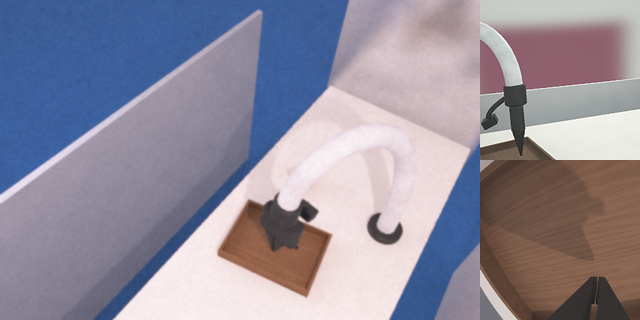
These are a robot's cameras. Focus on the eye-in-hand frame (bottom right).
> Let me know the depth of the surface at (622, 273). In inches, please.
Estimated at 5in.
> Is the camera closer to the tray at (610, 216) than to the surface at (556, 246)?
yes
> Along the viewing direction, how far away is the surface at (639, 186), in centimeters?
It's roughly 9cm from the lens.
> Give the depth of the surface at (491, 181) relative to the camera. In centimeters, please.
13cm or so.
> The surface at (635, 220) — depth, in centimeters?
The camera is 10cm from the surface at (635, 220).
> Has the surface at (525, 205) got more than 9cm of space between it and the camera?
yes
